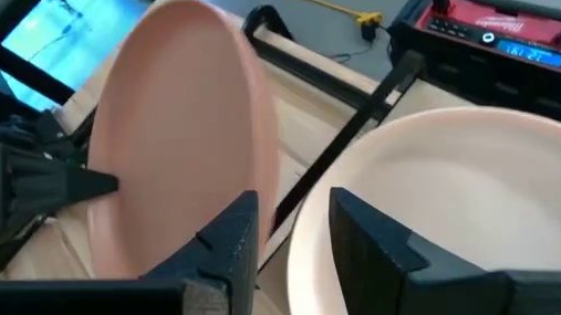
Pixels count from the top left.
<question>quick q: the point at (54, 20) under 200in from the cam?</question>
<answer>yes</answer>
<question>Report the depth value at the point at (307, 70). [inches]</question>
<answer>roughly 19.5in</answer>
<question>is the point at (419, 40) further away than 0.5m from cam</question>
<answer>yes</answer>
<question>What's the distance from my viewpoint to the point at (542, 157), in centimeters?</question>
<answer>roughly 20.8cm</answer>
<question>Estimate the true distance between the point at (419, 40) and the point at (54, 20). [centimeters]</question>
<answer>roughly 282.9cm</answer>
